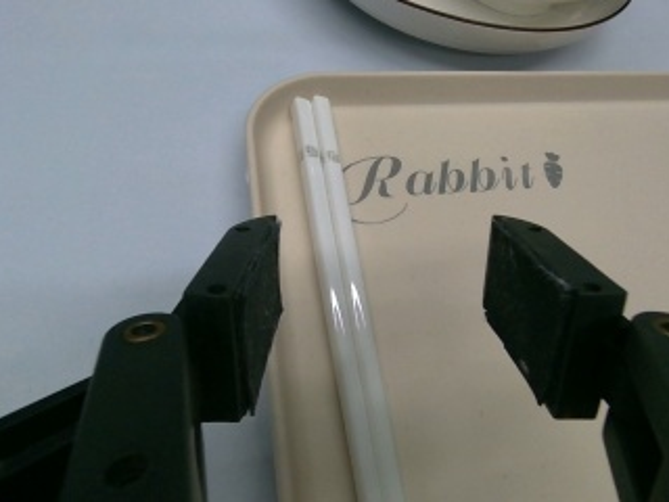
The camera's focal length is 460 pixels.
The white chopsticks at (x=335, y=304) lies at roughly 5.6 inches from the camera.
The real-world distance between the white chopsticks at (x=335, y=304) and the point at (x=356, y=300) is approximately 0.3 inches.
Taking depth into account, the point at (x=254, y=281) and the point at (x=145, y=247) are 3.3 inches apart.
